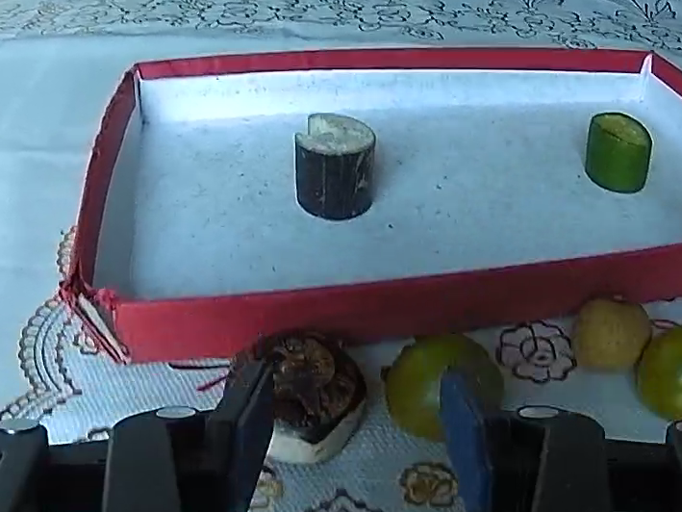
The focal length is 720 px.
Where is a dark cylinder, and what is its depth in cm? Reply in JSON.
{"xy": [335, 177], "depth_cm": 29.3}
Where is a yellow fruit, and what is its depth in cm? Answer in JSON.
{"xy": [612, 331], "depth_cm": 22.5}
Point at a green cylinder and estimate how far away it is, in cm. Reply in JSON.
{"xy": [618, 151], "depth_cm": 32.4}
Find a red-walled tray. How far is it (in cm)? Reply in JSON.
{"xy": [415, 302], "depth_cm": 22.8}
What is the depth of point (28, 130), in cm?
36.0
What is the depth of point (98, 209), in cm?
26.0
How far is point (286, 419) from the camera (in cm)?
19.1
